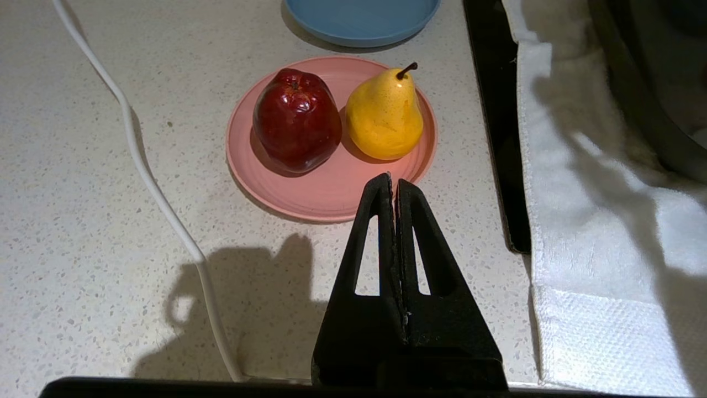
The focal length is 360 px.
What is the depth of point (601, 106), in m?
0.37
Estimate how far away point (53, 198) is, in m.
0.31
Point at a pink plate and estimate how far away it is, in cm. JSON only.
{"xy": [326, 194], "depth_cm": 31.6}
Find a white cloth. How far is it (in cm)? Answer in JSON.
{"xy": [607, 248], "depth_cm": 29.4}
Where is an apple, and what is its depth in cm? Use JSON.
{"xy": [295, 118], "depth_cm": 26.7}
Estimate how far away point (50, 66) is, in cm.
38.9
